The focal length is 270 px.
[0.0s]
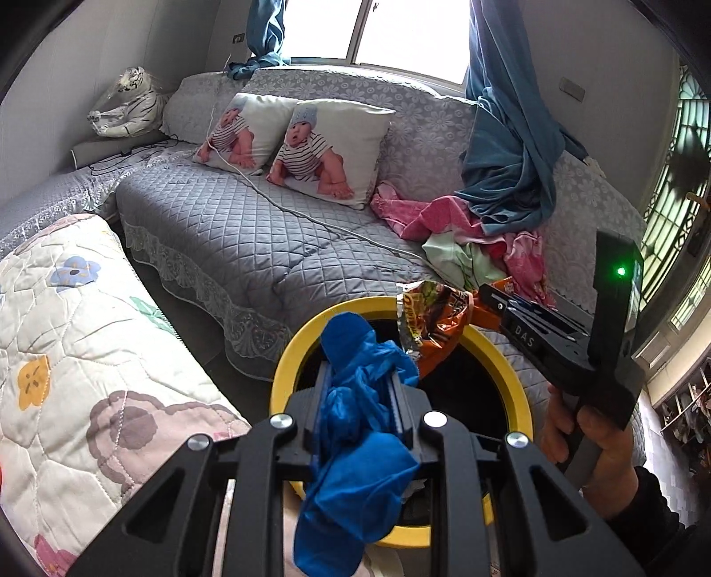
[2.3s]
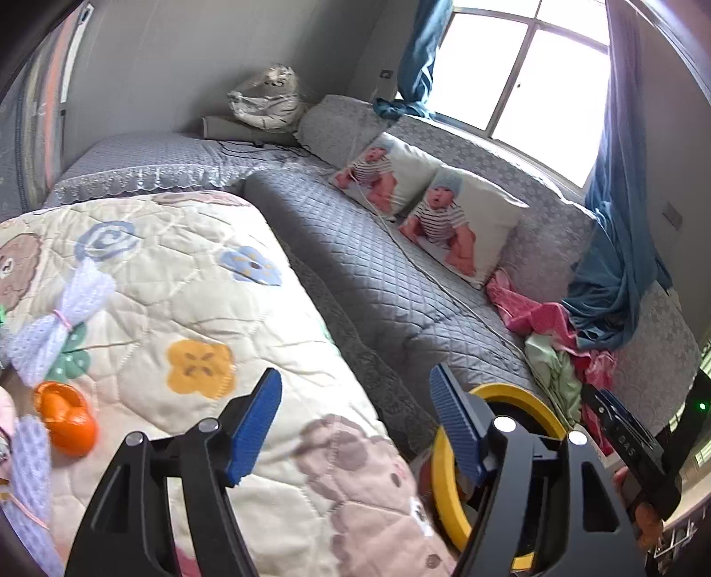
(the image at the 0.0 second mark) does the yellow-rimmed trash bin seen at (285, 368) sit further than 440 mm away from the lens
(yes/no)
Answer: no
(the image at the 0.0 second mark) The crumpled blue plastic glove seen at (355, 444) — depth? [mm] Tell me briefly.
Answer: Maybe 81 mm.
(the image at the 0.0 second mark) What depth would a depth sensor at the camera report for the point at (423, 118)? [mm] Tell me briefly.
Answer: 799 mm from the camera.
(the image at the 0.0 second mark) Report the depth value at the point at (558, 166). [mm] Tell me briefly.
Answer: It's roughly 652 mm from the lens.
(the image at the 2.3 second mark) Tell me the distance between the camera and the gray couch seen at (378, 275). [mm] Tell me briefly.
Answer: Maybe 656 mm.
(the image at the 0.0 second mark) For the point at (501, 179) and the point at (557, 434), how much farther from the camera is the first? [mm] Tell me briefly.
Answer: Around 481 mm deeper.
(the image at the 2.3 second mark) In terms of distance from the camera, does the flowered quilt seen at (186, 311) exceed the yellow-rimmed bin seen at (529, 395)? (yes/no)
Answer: no
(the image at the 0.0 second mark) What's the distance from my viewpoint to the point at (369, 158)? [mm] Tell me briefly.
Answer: Estimated at 790 mm.
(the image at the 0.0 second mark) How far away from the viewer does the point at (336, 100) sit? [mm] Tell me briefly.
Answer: About 767 mm from the camera.
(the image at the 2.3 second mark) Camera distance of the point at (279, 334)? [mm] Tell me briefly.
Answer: I'd estimate 252 mm.
